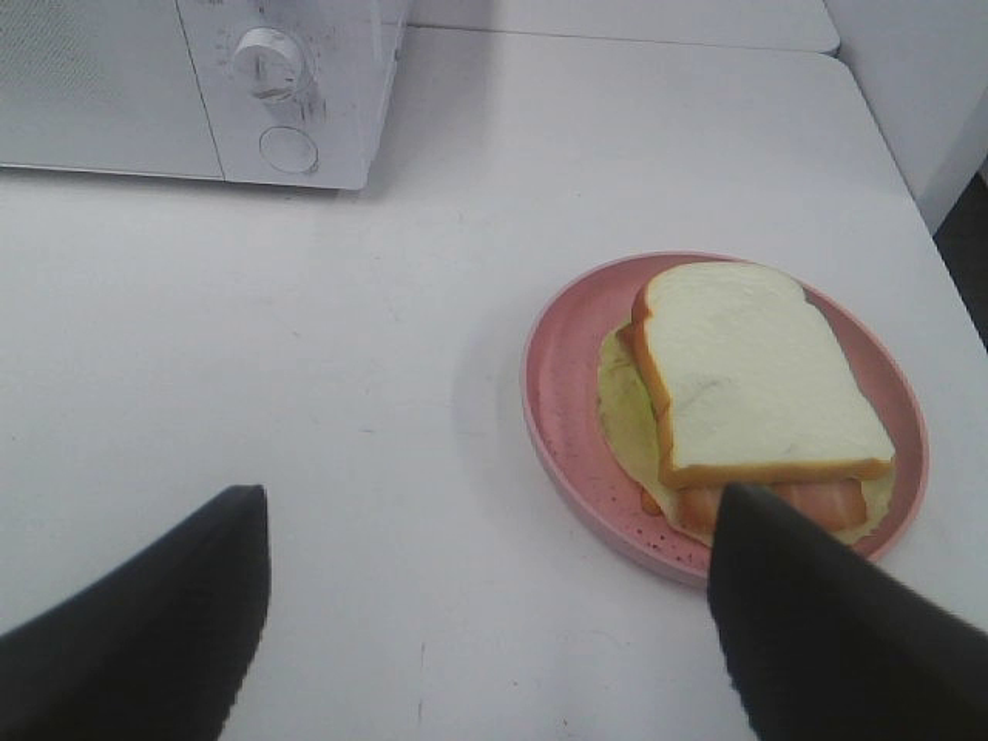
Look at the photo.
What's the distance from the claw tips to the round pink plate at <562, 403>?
307 mm
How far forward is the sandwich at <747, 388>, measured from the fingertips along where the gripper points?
247 mm
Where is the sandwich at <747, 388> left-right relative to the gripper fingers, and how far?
Right: 131 mm
